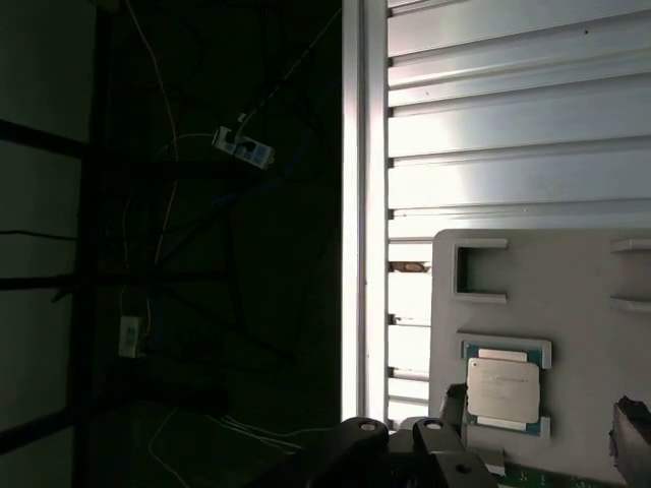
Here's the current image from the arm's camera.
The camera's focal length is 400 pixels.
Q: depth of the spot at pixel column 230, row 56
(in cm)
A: 144.1 cm.
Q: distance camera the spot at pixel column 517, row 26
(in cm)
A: 26.1 cm.
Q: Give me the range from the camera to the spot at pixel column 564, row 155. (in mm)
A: 247 mm.
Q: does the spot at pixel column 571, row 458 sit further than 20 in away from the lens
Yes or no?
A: No.
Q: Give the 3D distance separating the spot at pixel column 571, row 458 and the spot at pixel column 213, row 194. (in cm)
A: 136.3 cm.
